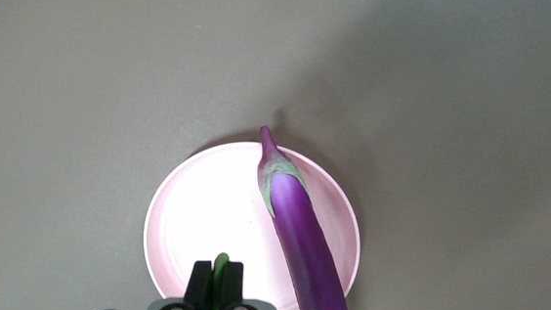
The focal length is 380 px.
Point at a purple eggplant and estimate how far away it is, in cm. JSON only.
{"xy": [319, 292], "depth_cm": 30.6}
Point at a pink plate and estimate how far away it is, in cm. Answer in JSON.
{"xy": [206, 211], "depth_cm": 36.3}
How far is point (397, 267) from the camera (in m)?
0.36
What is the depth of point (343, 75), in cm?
33.2
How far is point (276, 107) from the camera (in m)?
0.34
